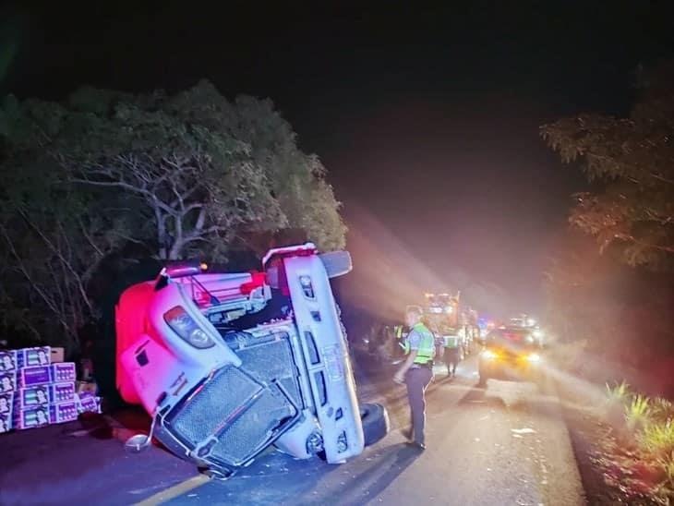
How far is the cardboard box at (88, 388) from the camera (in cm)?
1139.8
